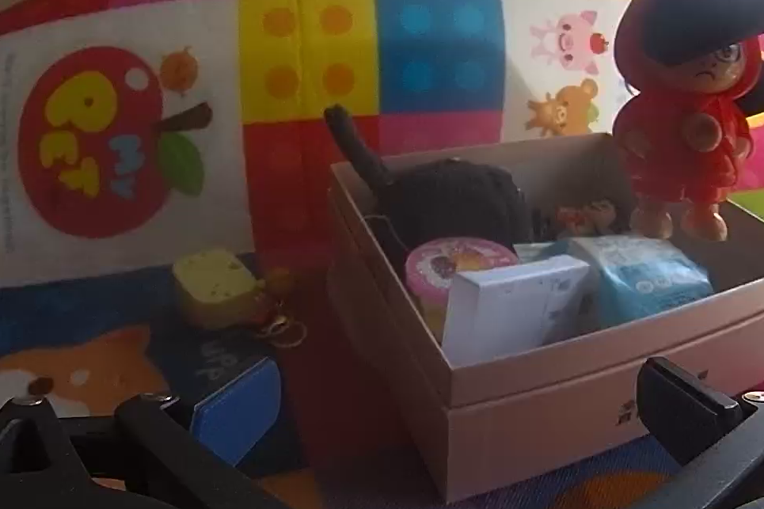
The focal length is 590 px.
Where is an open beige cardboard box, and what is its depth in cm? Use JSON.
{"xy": [611, 375], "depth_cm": 20.6}
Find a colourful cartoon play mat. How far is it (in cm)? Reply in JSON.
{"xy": [152, 138], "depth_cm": 36.2}
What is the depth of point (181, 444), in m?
0.078
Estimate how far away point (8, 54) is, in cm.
32.8
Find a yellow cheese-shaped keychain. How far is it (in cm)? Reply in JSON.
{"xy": [220, 289], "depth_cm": 29.3}
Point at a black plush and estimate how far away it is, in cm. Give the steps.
Pixel: (454, 196)
Edge pixels: (354, 169), (531, 238)
Apparent size = √((531 - 354)² + (238 - 169)²) = 190 px
Real size ≈ 10.4 cm
Distance from the camera = focal length · real size / apparent size = 590 · 10.4 / 190 = 32.3 cm
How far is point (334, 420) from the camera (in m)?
0.248
